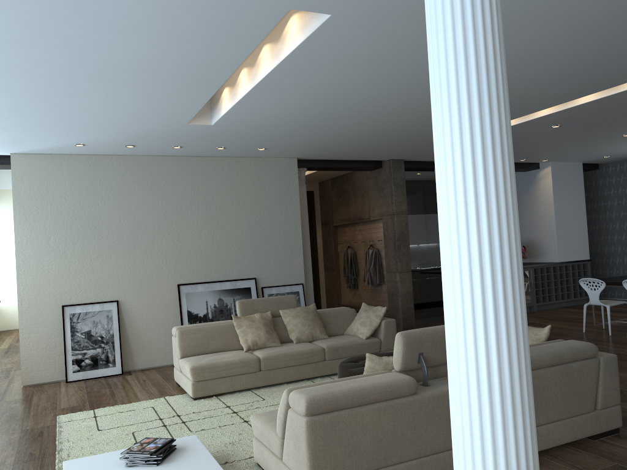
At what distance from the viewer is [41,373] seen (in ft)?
23.0

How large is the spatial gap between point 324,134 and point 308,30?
129 inches

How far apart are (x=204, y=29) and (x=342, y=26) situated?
0.92m

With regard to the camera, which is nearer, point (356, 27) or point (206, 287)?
point (356, 27)

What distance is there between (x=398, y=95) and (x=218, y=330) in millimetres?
3344

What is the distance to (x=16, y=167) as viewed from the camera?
7003mm

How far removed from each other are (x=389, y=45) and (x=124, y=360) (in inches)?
220

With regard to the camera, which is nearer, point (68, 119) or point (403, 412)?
point (403, 412)

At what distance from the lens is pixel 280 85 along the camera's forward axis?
4881mm

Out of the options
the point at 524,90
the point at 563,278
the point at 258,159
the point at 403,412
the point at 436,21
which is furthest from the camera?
the point at 563,278

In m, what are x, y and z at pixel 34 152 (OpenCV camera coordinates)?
(-3.60, -1.07, 7.01)

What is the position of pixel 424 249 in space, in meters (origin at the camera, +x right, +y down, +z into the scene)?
(2.72, 0.37, 13.36)

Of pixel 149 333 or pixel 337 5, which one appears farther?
pixel 149 333

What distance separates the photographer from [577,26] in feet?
12.8

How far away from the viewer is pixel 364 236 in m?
10.6

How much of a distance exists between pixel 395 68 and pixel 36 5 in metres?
2.74

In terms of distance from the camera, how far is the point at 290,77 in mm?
4659

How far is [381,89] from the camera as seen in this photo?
520 cm

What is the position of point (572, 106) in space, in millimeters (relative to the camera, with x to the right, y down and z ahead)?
(3061, -1514, 6409)

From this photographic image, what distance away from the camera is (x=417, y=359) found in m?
3.52

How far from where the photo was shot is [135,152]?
7.43m

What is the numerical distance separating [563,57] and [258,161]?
4849mm

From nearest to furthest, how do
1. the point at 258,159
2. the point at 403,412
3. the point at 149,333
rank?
the point at 403,412 → the point at 149,333 → the point at 258,159
